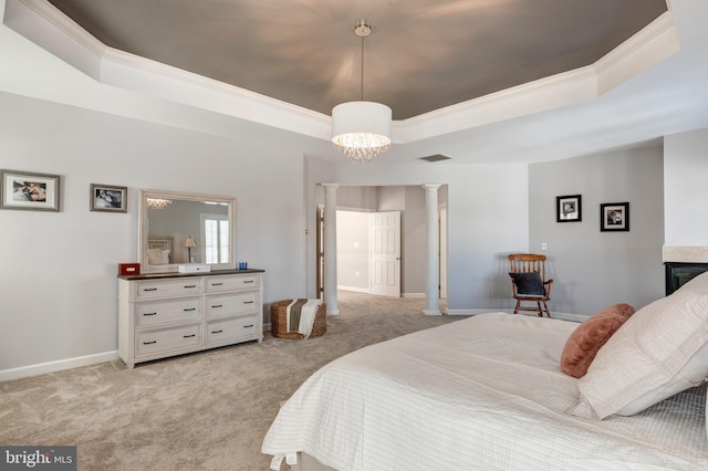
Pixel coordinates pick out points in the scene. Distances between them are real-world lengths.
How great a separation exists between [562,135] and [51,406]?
5419mm

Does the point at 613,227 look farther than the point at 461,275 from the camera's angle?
No

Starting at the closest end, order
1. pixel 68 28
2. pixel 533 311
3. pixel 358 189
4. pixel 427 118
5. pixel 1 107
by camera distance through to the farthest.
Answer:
pixel 68 28 → pixel 1 107 → pixel 427 118 → pixel 533 311 → pixel 358 189

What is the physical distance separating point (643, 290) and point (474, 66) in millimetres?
3922

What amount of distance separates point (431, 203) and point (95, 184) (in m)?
4.50

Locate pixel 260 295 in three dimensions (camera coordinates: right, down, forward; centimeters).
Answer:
(-107, 69, 412)

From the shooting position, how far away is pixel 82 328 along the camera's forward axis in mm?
3381

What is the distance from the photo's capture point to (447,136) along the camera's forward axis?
426cm

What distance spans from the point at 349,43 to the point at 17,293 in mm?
3461

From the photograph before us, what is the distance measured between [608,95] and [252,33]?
2958 mm

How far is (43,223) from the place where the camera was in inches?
125

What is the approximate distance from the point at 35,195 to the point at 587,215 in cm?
649

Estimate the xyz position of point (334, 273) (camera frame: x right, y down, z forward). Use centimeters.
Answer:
(-31, 61, 580)

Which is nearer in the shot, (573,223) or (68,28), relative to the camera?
(68,28)

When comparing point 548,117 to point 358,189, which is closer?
point 548,117

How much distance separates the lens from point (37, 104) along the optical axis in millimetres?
3152

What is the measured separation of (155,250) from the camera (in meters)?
3.79

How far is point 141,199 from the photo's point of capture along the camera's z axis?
12.1 ft

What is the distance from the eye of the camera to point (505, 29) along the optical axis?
255 cm

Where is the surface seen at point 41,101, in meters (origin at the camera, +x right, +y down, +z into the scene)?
(-2.75, -1.18, 3.17)

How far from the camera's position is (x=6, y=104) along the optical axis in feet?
9.93

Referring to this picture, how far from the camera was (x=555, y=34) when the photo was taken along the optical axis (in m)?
2.62

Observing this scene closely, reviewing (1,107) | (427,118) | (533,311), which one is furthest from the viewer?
(533,311)
